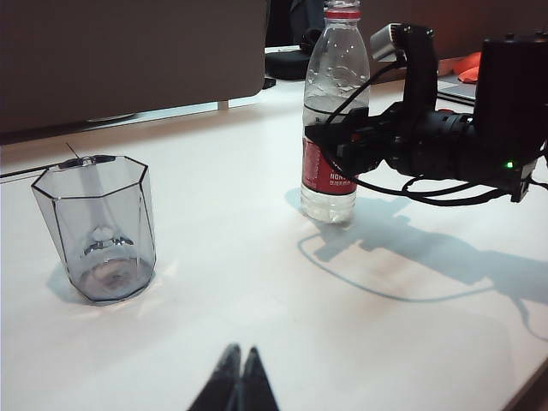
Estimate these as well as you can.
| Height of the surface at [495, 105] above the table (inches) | 6.3 |
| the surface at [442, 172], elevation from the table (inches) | 3.8 |
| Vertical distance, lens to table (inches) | 9.2 |
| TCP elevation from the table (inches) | 6.0 |
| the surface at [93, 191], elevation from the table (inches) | 2.9 |
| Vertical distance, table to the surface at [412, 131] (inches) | 4.9 |
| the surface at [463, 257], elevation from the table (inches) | 0.0 |
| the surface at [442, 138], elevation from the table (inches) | 5.0 |
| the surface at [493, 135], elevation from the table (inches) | 5.4 |
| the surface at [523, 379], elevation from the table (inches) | 0.0 |
